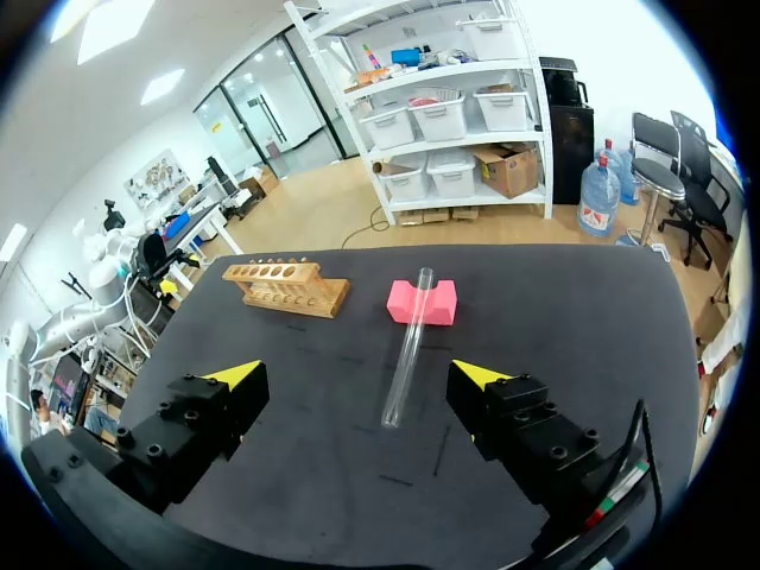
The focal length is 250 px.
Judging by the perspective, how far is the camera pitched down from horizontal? 44 deg
